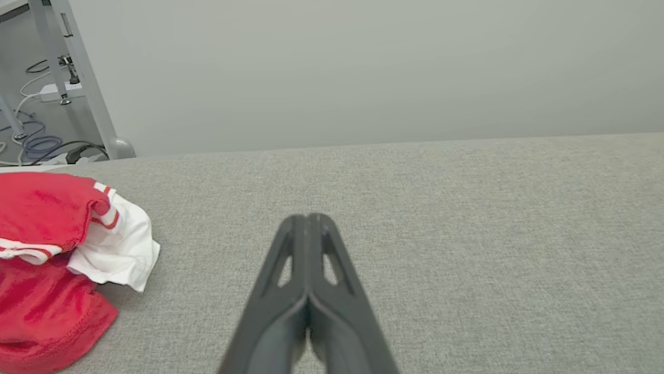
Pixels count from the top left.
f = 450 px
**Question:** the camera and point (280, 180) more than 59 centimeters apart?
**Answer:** No.

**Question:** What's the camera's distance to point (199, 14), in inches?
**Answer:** Roughly 24.0 inches.

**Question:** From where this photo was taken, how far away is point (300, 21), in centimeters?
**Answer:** Roughly 61.3 centimeters.

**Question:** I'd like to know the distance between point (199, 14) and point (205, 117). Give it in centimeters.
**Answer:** Roughly 16.2 centimeters.

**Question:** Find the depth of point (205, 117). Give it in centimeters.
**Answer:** Roughly 70.7 centimeters.

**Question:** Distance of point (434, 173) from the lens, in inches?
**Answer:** Roughly 16.2 inches.

